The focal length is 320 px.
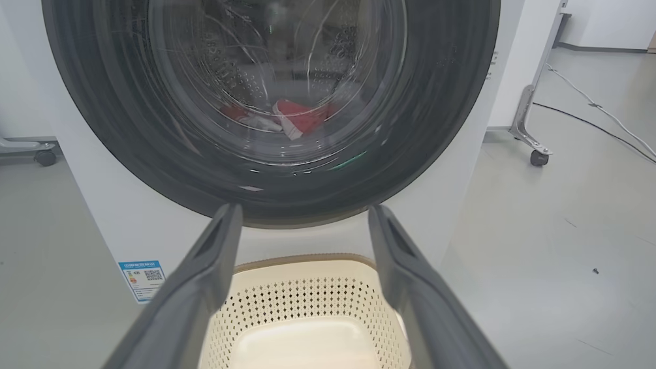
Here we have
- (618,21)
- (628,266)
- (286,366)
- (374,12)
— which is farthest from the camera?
(618,21)

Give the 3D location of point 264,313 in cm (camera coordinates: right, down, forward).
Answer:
(-10.4, 21.2, 52.6)

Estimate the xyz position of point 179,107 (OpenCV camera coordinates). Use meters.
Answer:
(-0.178, -0.091, 0.362)

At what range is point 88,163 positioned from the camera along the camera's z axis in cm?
37.1

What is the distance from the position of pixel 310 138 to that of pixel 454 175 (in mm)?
219

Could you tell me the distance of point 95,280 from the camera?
60.8 cm

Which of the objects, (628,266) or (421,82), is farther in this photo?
(628,266)

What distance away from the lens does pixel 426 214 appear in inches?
20.09

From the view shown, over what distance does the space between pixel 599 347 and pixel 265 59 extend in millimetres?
709

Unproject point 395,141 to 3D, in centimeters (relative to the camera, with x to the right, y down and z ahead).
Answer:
(8.3, -5.1, 38.9)

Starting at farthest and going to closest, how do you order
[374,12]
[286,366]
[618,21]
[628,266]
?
[618,21]
[628,266]
[286,366]
[374,12]

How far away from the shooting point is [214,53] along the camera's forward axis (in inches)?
14.68

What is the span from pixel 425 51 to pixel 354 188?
0.594 feet

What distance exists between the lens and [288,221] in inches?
16.57

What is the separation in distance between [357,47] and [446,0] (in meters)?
0.115

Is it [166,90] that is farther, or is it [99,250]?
[99,250]

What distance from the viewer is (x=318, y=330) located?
1.777 feet

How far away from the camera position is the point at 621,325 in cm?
58.4

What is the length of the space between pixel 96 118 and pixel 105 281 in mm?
450

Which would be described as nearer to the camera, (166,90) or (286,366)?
(166,90)

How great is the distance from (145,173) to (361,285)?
354mm

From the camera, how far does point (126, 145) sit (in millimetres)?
333

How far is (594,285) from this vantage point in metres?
0.657
